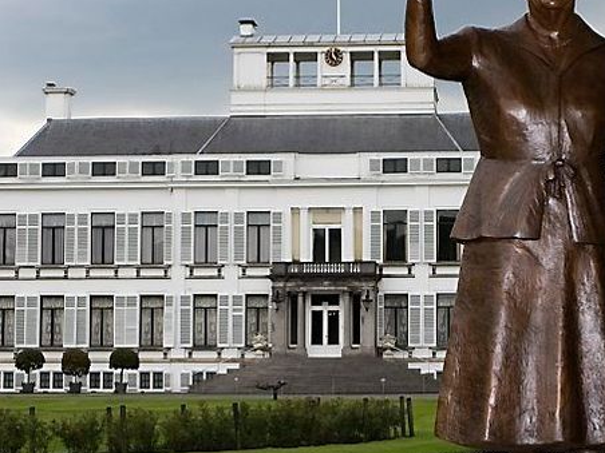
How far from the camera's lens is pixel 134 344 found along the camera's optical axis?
141 ft

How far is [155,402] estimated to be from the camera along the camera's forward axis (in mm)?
30809

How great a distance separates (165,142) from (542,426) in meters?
41.4

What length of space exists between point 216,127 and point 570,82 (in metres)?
41.3

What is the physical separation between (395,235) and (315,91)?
6016 mm

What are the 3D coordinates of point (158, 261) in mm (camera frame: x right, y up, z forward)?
(-4327, -1052, 43557)

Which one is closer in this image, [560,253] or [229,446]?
[560,253]

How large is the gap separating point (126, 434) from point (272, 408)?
2.42 metres

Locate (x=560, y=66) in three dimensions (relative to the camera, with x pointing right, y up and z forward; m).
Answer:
(0.80, 0.50, 4.43)

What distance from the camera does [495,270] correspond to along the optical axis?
437cm

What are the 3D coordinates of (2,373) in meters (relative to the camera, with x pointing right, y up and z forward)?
(-8.84, -4.35, 42.86)

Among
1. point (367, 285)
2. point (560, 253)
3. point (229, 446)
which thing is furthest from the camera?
point (367, 285)

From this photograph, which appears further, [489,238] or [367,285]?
[367,285]

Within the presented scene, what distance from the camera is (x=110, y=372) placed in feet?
139

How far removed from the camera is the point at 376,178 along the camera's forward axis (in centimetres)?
4241

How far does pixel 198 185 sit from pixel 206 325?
422 centimetres

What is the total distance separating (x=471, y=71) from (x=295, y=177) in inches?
1508

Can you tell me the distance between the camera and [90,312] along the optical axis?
43523 millimetres

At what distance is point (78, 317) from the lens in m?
43.5

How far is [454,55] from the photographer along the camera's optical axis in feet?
14.7

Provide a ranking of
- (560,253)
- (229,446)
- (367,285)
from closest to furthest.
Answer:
(560,253) → (229,446) → (367,285)

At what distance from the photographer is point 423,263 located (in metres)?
42.0
